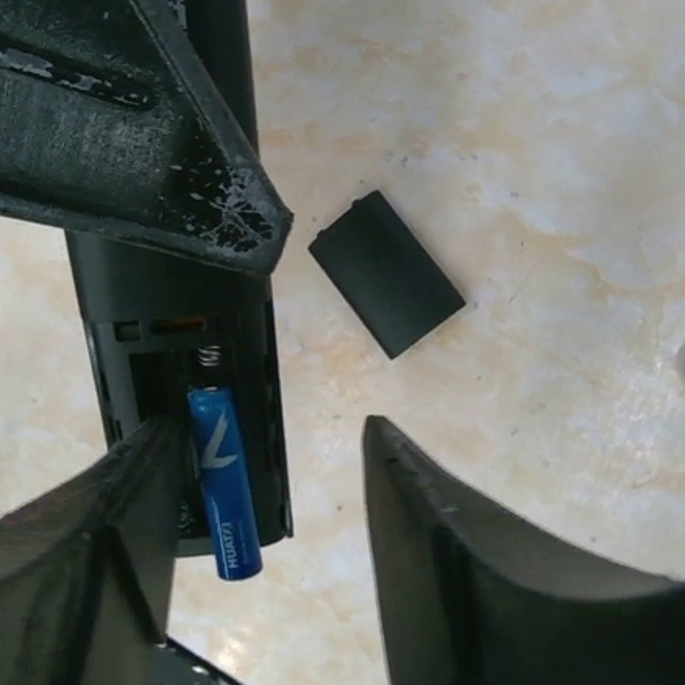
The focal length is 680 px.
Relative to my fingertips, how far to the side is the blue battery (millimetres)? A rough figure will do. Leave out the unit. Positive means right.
-8
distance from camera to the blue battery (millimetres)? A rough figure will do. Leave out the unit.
145
